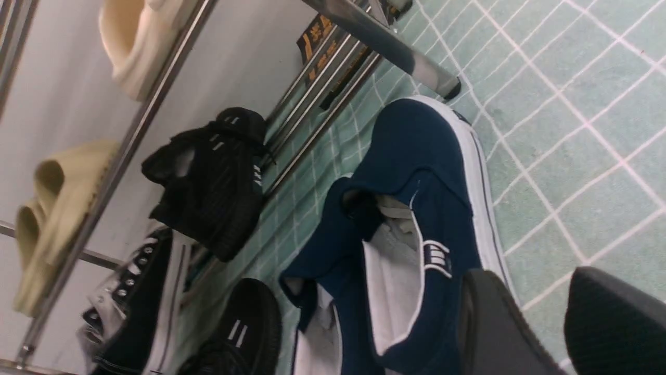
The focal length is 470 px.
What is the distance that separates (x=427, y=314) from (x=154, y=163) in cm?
51.4

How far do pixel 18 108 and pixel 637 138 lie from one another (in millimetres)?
872

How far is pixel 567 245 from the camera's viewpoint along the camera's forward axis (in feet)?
0.898

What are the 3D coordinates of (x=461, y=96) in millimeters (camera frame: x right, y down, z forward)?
(105, -89, 420)

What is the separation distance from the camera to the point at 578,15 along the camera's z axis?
0.341 m

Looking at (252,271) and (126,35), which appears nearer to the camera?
(126,35)

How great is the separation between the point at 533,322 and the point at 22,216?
728mm

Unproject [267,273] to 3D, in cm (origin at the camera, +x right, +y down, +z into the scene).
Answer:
(-10.0, 10.2, 62.4)

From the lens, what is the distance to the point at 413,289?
0.331 metres

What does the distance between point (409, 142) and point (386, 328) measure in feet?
0.475

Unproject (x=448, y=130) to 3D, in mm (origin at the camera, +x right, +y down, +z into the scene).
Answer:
(81, -50, 362)

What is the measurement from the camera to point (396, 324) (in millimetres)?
293

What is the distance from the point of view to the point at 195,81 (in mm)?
858

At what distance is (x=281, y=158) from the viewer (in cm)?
75.5

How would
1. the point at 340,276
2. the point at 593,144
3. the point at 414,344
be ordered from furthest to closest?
the point at 340,276 → the point at 593,144 → the point at 414,344

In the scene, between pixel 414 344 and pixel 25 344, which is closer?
pixel 414 344

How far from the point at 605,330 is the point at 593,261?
191 millimetres

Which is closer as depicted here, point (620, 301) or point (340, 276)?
point (620, 301)

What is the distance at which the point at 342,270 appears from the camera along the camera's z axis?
13.70 inches

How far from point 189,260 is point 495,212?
0.490 meters

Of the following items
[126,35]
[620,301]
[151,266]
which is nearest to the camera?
[620,301]

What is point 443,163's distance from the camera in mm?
337

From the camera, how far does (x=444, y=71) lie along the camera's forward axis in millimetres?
419
